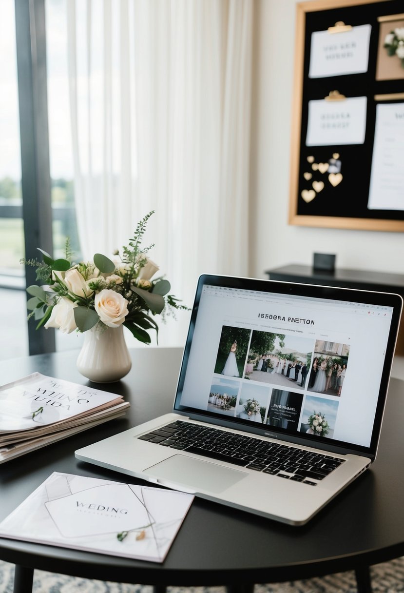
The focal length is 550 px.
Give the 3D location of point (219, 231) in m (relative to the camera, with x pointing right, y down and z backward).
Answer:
(0.09, -0.35, -3.01)

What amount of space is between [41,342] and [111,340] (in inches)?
58.0

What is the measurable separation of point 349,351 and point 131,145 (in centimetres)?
191

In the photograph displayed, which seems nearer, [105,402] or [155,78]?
[105,402]

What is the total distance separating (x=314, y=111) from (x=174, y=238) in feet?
3.20

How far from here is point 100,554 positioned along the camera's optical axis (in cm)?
64

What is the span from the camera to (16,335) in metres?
2.81

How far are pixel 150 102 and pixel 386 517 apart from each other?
229 cm

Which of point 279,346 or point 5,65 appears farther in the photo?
point 5,65

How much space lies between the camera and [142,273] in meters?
1.24

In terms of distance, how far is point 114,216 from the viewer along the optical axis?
2.54 meters

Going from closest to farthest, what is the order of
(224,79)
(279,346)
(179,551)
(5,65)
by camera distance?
(179,551) → (279,346) → (5,65) → (224,79)

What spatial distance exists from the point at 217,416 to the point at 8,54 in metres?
2.10

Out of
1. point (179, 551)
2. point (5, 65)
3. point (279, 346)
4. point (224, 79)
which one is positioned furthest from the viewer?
point (224, 79)

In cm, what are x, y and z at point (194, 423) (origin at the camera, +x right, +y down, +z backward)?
(-1, 23, -101)

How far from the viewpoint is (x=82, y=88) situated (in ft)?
7.72

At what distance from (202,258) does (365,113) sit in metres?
1.10

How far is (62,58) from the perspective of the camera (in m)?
2.48

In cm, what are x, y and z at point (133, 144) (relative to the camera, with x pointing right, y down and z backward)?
(-32, -72, -260)

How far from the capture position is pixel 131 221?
2.62m

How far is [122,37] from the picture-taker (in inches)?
95.9

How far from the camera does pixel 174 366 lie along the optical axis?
1453mm

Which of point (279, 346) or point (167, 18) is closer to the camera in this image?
point (279, 346)
